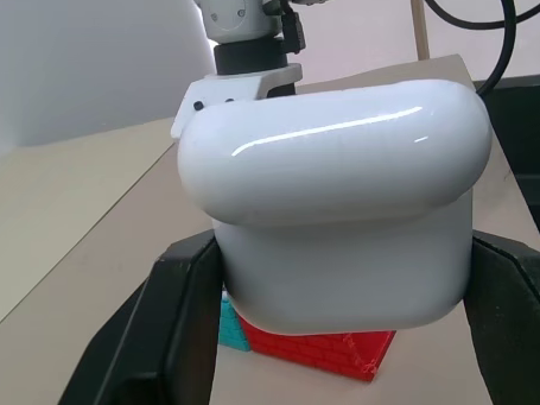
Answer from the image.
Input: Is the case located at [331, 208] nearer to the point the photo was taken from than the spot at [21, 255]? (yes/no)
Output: yes
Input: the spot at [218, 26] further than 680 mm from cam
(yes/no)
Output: no
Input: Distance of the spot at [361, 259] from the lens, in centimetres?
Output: Approximately 8.7 cm.
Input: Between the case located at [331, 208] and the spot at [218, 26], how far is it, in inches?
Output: roughly 9.5 in
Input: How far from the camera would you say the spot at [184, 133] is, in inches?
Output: That's 3.2 in.
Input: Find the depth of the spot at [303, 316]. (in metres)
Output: The spot at [303, 316] sits about 0.093 m away.
